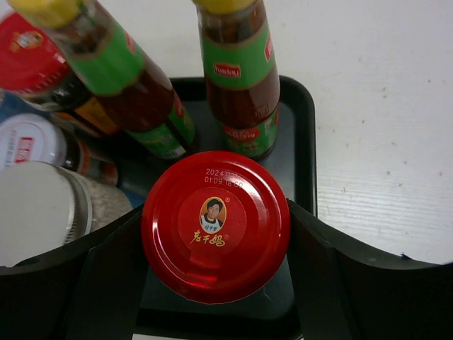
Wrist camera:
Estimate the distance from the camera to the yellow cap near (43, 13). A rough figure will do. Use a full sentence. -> Along the camera's viewing axis, the yellow cap near (43, 13) is 11 cm out.
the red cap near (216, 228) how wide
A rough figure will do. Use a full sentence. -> The real-world width of the red cap near (216, 228) is close to 6 cm.
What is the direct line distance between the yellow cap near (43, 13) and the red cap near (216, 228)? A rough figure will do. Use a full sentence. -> From the yellow cap near (43, 13) to the red cap near (216, 228) it is 11 cm.
